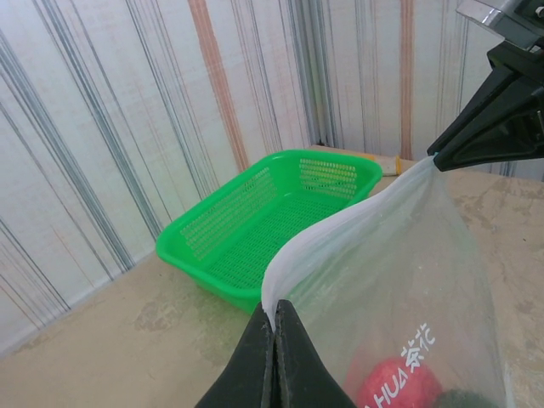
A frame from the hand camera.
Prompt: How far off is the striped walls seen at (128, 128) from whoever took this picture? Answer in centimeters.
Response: 61.9

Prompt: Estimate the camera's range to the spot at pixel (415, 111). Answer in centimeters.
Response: 77.9

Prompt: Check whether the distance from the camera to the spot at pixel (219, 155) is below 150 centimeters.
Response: yes

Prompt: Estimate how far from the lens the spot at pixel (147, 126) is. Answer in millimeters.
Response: 643

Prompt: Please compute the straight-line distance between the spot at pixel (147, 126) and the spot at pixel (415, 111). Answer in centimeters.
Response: 60.2

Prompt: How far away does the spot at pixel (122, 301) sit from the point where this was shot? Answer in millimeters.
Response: 580

